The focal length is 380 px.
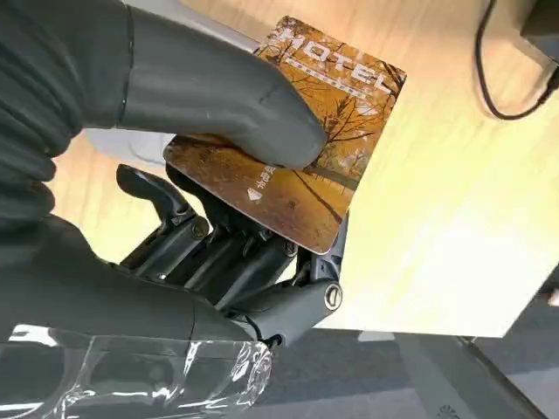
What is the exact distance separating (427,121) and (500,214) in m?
0.152

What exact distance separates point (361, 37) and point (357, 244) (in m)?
0.161

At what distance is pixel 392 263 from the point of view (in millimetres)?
341

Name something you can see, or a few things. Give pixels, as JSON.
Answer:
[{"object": "card", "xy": [329, 166]}]

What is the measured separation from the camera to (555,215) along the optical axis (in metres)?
0.395

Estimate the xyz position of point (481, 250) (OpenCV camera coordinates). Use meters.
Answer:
(0.211, 0.042, 0.377)

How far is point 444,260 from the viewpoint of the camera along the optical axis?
364 mm

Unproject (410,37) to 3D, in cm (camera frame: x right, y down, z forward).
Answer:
(8.8, -11.6, 24.7)

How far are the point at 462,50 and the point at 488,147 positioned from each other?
96 mm

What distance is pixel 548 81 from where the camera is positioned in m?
0.302

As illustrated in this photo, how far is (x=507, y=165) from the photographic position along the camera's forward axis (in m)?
0.333

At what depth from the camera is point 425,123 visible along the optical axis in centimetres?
28.3

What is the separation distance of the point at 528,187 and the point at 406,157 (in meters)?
0.164

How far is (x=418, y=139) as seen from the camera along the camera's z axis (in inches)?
11.32

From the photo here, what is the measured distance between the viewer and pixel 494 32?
264 millimetres

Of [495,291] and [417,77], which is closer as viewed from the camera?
[417,77]

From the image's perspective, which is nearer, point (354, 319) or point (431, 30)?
point (431, 30)
